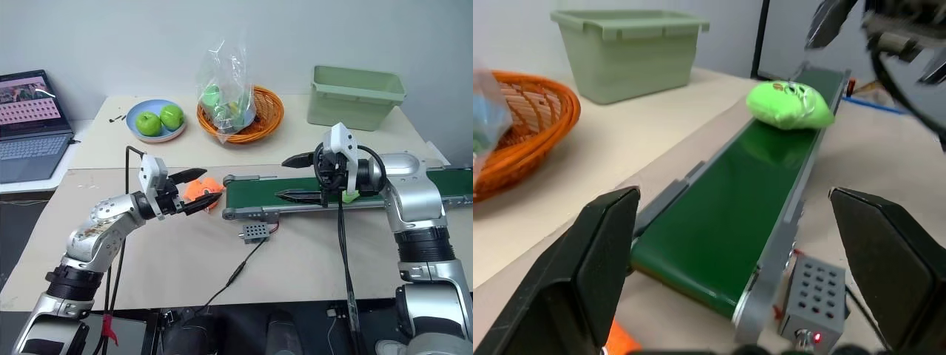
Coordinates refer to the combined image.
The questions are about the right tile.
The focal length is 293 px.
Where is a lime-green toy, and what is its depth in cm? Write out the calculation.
Location: (790, 105)
Edges: (747, 105), (829, 105)
Apparent size = 829 - 747 = 82 px
True size ~ 9.3 cm
Distance = focal length * true size / apparent size = 293 * 9.3 / 82 = 33.2 cm
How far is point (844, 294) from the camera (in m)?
0.216
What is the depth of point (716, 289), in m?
0.176
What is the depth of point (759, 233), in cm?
21.2
